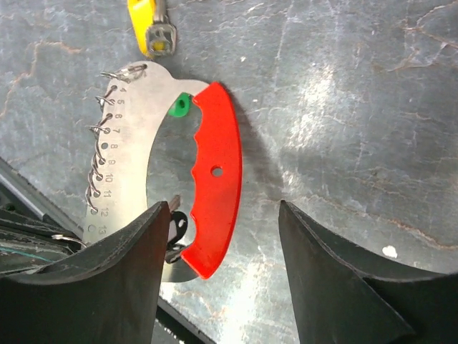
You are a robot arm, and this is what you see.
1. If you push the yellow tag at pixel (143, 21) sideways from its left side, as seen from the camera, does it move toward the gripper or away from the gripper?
toward the gripper
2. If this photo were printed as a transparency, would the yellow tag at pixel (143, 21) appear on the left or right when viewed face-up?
left
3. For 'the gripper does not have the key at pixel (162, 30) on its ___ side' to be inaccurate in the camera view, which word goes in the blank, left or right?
left
